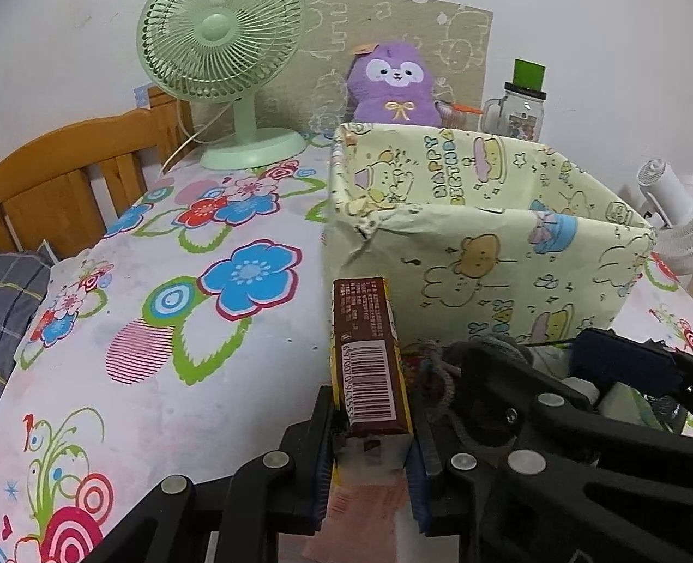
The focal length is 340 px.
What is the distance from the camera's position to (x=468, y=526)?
0.05 meters

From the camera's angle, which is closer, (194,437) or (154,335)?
(194,437)

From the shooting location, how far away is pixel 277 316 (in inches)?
8.71

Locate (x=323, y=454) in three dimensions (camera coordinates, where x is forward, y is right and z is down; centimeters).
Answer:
(7.7, -0.6, 4.3)

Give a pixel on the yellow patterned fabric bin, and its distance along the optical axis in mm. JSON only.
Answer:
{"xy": [471, 256], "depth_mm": 139}

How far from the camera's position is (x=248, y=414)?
165 millimetres

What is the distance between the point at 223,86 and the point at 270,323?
1.069 feet

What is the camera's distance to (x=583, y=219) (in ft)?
0.44

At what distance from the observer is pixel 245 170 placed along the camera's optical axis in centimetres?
44.3

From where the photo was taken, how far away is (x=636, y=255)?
0.14 metres

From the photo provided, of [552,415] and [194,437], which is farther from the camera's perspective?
[194,437]

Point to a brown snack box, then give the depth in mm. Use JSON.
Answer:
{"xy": [368, 360], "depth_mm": 100}

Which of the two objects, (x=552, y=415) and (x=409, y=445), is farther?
(x=409, y=445)

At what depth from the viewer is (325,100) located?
0.56 metres

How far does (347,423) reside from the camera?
0.08 metres

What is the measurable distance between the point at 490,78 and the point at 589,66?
253 millimetres

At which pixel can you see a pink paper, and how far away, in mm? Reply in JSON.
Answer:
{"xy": [357, 534], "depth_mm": 111}

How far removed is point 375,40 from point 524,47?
0.29 m

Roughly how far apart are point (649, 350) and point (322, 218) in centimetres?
28.6

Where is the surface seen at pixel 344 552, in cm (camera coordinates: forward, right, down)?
(10.6, -0.3, 11.1)
